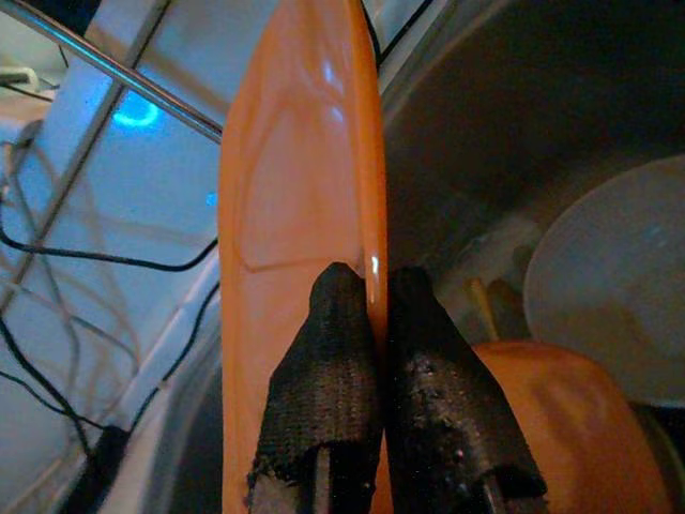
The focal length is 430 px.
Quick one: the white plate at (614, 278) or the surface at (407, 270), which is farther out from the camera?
white plate at (614, 278)

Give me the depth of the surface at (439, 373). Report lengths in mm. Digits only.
64

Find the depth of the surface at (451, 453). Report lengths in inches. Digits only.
2.2

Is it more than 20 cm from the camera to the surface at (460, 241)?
Yep.

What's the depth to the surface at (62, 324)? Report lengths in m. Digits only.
0.474

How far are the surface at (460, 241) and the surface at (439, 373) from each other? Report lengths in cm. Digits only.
36.5

